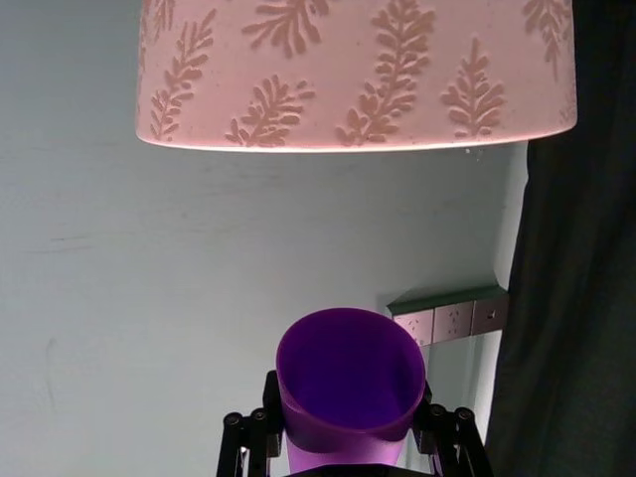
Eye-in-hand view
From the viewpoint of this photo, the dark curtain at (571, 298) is 59.2 centimeters away.
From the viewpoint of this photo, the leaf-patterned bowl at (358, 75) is 6.2 centimeters away.
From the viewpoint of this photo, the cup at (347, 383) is 15.9 centimeters away.
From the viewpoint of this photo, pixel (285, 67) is 6.3 centimeters away.
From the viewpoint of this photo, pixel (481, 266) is 62.0 centimeters away.
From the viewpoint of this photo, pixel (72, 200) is 43.6 centimeters away.
